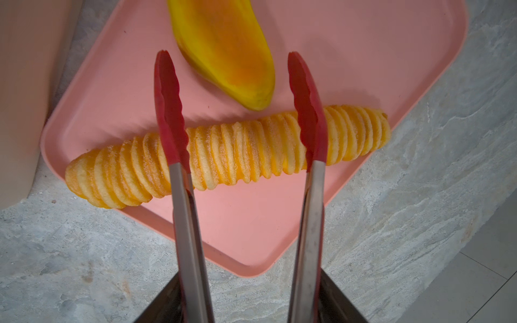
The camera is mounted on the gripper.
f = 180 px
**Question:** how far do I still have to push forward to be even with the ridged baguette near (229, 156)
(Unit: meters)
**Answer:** 0.092 m

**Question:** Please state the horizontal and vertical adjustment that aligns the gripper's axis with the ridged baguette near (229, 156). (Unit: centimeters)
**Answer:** left by 2.0 cm, up by 2.5 cm

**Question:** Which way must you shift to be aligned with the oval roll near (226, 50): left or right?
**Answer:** left

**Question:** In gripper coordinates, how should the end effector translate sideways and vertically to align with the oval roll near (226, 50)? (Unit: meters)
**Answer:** left by 0.019 m, up by 0.102 m

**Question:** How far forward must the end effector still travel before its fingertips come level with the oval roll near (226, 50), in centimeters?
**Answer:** 9.2 cm

